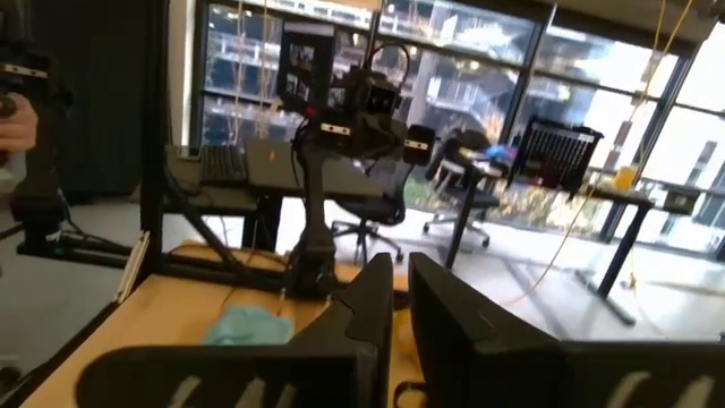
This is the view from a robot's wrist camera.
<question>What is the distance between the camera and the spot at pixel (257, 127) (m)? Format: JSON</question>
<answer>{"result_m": 3.81}</answer>
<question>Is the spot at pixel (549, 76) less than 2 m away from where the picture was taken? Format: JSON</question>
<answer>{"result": false}</answer>
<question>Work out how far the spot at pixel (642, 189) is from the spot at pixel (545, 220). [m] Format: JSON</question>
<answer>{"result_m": 1.44}</answer>
